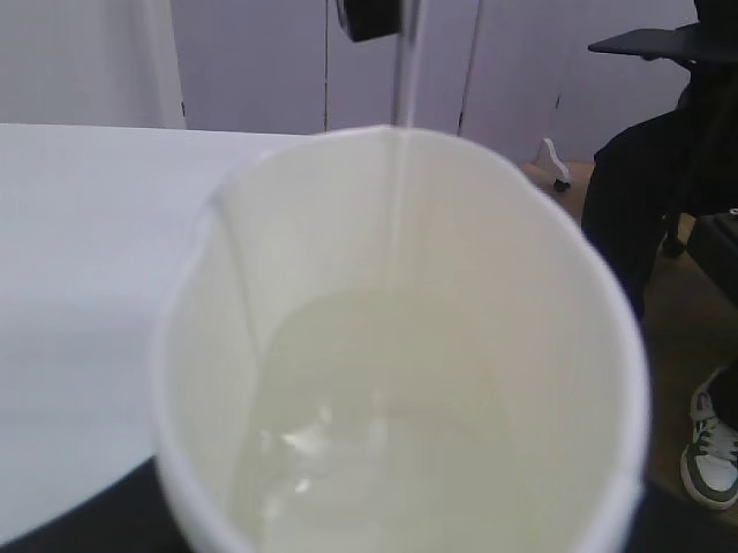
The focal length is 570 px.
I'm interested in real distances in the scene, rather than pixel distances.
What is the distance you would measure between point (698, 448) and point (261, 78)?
1.247 m

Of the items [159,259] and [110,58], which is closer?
[159,259]

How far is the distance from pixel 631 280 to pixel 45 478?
910 mm

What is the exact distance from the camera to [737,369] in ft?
3.330

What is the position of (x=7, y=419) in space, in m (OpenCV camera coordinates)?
(-0.140, 0.063, 0.222)

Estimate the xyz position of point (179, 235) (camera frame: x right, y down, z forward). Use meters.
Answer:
(-0.112, -0.013, 0.335)

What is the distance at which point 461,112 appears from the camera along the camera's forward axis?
1756mm

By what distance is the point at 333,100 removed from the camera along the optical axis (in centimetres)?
152.9

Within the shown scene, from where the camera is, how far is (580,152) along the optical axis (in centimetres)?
197.4

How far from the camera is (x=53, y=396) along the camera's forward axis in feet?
0.765

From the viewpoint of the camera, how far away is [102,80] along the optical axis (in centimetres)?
104.6

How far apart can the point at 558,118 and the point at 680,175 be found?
1098mm

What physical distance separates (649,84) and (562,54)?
1.156ft

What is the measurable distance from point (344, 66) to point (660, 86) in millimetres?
1076

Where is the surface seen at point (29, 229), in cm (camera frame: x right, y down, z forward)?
(-19.6, -1.6, 33.0)

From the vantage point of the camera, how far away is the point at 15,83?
0.794 metres

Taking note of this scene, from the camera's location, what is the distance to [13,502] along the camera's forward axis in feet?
0.636

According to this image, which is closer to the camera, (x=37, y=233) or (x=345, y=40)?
(x=37, y=233)

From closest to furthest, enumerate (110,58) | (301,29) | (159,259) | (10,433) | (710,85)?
(10,433) → (159,259) → (710,85) → (110,58) → (301,29)

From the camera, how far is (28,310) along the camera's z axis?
274 mm

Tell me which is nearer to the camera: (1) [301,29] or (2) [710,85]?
(2) [710,85]

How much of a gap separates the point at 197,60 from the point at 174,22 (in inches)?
3.83

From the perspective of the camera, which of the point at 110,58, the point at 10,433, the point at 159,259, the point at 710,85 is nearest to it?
the point at 10,433
